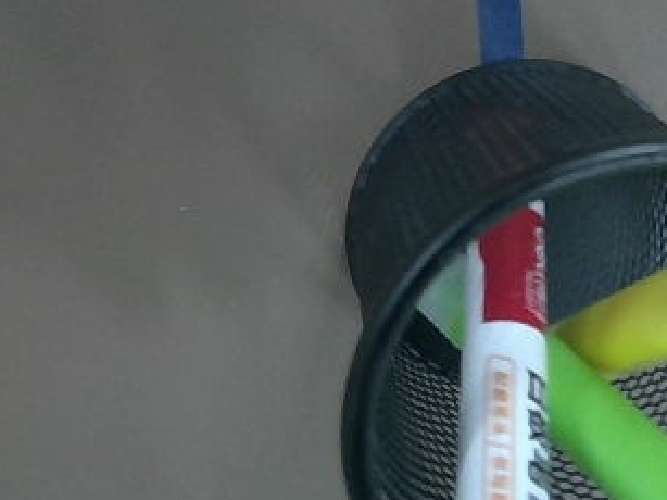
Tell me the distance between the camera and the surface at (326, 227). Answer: 9.3 inches
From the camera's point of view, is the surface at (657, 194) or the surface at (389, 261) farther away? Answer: The surface at (657, 194)
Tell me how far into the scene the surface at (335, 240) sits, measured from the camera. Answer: 9.4 inches
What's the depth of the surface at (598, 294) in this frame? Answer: 9.3 inches
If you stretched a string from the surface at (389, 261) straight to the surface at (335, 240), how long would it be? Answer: 2.4 inches
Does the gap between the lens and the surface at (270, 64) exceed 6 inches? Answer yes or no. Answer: Yes
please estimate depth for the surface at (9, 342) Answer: 9.7 inches
